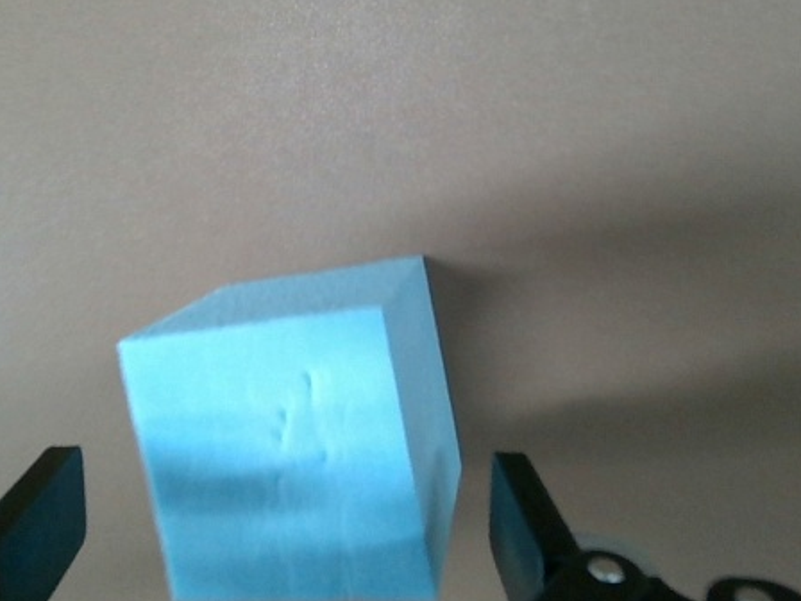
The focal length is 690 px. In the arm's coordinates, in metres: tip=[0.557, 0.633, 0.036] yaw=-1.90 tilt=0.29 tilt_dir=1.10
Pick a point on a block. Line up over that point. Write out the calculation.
Block: at (292, 453)
Spot straight below the gripper: (293, 465)
Offset right in the picture ~ 0.012 m
Offset up in the picture ~ 0.018 m
Picture right, in the arm's axes = (cos(yaw), sin(yaw)) = (cos(-1.90), sin(-1.90)) = (-0.323, -0.946)
Picture up, in the arm's axes = (-sin(yaw), cos(yaw)) = (0.946, -0.323)
Move = offset right * picture right + offset up * picture up = 0.012 * (-0.323, -0.946) + 0.018 * (0.946, -0.323) = (0.013, -0.017) m
Target = tip + move = (0.557, 0.633) + (0.013, -0.017) = (0.570, 0.616) m
Length of the move = sqrt(0.013**2 + (-0.017)**2) = 0.021 m
Lined up already (within 0.02 m)? 0.021 >= 0.02, so no
